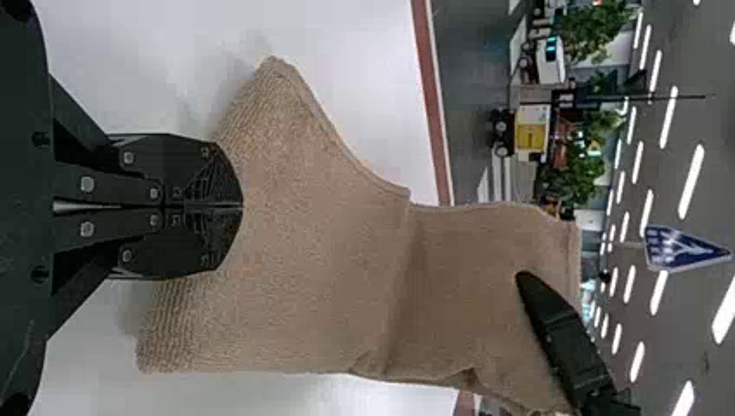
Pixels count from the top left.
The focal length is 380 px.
**What's the depth of the spot at (x=143, y=162) in this frame? (Unit: centimeters) Roughly is fine.**
14

**The spot at (x=134, y=238) or the spot at (x=18, y=318): which one is farther away from the camera?**
spot at (x=134, y=238)

**Quick one: how much further out is the spot at (x=611, y=21) than the spot at (x=399, y=40)? (Unit: centimeters) Roughly is fine.**
680

**The spot at (x=555, y=307) or the spot at (x=616, y=193): which one is farther away from the camera?**
spot at (x=616, y=193)

**From the spot at (x=611, y=21), how far is the spot at (x=18, y=318)? (Unit: centimeters) Roughly is fine.**
932

